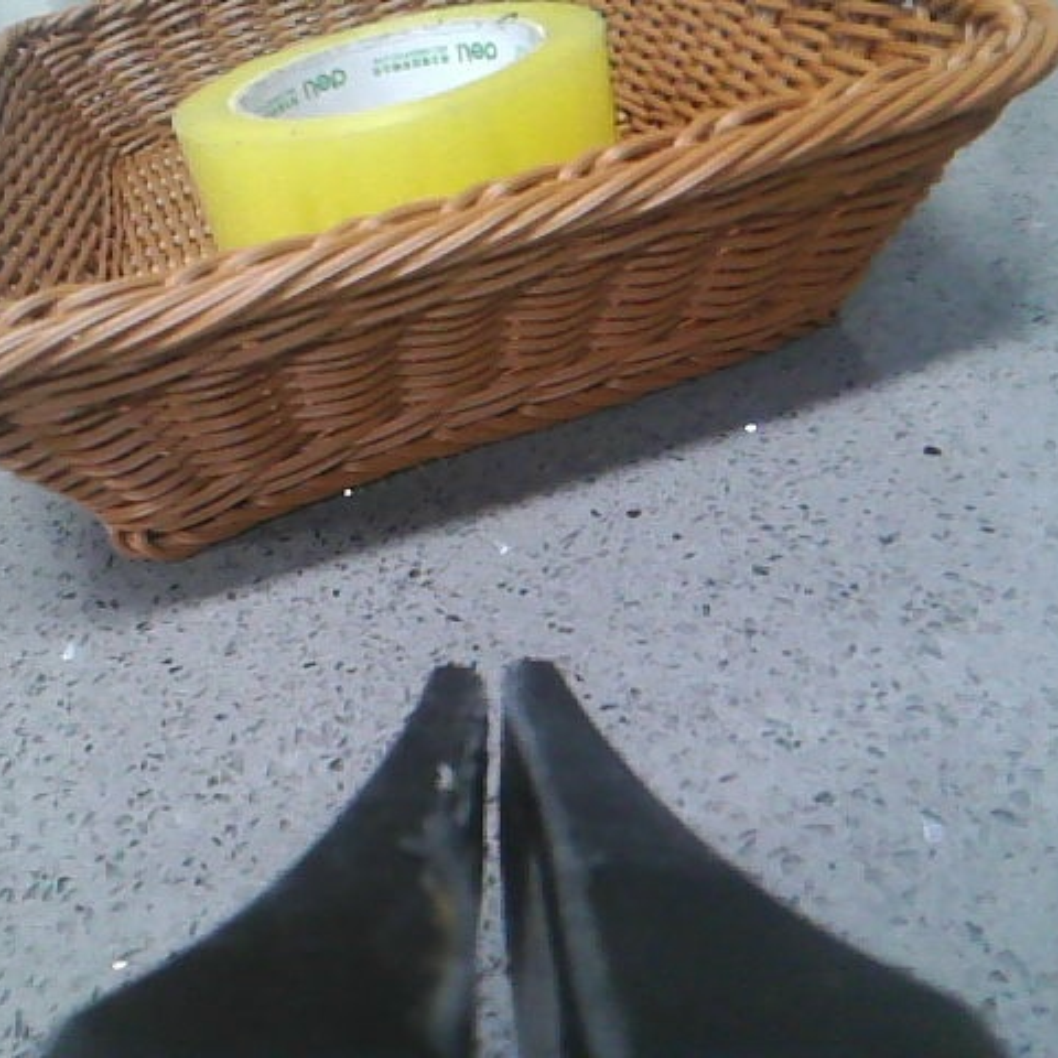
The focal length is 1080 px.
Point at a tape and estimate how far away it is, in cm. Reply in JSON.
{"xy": [382, 115], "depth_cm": 24.2}
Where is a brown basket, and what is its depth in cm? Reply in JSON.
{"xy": [142, 331], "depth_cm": 17.0}
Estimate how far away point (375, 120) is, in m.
0.242
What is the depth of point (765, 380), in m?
0.241
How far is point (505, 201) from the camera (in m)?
0.179
